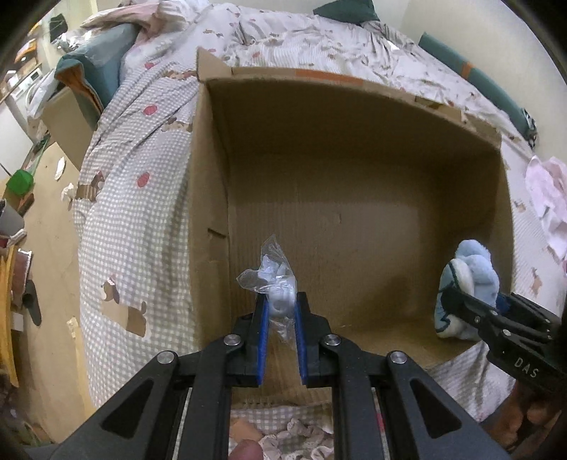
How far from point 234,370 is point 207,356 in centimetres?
1.1

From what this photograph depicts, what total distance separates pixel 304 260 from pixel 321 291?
3.3 centimetres

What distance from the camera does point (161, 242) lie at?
0.203 metres

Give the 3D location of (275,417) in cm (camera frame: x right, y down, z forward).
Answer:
(-0.5, 15.8, 14.8)

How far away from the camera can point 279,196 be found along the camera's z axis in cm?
19.8

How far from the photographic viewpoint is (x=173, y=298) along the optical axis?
0.188 m

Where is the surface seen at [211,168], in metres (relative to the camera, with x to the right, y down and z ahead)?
(-0.042, -0.044, 0.122)

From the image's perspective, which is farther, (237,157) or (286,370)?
(237,157)

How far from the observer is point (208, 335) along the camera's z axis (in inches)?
3.85

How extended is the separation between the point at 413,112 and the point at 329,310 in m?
0.180

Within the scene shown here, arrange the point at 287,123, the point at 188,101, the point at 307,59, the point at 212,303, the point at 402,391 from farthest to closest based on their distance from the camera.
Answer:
the point at 307,59
the point at 188,101
the point at 287,123
the point at 212,303
the point at 402,391

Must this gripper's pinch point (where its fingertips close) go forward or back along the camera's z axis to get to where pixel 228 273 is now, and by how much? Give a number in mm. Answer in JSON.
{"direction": "forward", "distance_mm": 46}

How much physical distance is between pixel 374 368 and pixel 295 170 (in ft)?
0.589

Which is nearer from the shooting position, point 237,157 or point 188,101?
point 237,157

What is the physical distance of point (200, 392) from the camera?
5.0 cm

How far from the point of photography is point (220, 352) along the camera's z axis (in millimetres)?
69

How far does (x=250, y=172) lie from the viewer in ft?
0.643

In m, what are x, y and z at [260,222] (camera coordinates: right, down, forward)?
(-0.018, -0.016, 0.195)

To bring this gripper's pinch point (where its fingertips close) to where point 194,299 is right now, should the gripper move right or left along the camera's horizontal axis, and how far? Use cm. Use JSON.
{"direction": "left", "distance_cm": 3.8}

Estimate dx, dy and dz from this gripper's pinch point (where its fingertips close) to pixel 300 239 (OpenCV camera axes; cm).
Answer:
(1.8, -3.6, 6.7)

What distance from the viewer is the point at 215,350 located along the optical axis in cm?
7.0

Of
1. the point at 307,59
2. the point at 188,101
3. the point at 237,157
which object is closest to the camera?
the point at 237,157

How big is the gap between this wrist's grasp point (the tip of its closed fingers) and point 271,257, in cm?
2.6

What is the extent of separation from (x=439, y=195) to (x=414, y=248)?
0.286 ft

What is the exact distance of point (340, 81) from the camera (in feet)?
0.768

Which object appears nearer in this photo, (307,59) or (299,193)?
(299,193)

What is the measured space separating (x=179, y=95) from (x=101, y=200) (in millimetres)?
231
